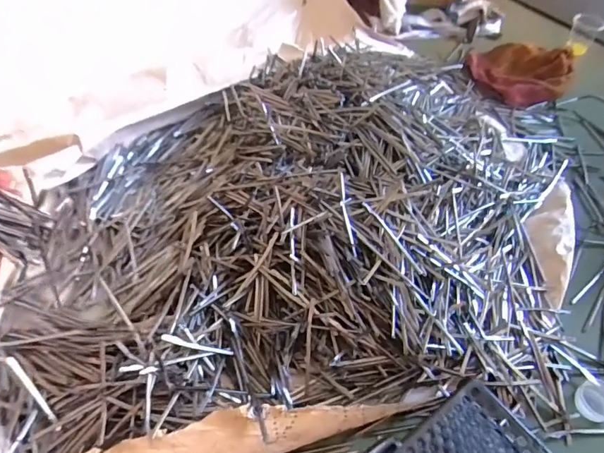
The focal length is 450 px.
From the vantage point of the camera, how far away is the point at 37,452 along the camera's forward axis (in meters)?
0.444

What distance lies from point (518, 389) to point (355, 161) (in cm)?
34.9

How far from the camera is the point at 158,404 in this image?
462 mm

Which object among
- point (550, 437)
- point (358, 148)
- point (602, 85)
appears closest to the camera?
point (550, 437)

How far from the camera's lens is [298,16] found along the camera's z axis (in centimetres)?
97.3

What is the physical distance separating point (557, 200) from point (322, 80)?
386mm

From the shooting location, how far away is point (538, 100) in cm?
78.6

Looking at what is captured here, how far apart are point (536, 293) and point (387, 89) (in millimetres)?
356

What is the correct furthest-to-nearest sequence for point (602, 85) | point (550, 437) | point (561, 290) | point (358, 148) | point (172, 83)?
point (602, 85)
point (172, 83)
point (358, 148)
point (561, 290)
point (550, 437)

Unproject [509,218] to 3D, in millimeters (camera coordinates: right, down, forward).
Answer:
(283, -11, 591)

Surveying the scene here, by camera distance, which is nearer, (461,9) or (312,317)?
(312,317)

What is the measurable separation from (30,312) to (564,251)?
650 mm

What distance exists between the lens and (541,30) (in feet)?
3.230

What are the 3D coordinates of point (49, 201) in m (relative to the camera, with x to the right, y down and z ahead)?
(-0.351, -0.035, 0.657)

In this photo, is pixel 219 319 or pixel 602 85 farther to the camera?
pixel 602 85

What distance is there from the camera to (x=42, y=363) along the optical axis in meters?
0.492

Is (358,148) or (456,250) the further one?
(358,148)

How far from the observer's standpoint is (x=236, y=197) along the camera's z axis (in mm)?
591

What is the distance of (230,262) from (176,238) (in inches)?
3.46

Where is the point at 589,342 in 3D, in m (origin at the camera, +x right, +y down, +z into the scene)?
(0.346, 0.140, 0.512)

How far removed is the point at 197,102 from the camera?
30.28 inches

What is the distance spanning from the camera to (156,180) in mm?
681

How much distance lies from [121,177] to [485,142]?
0.566 m
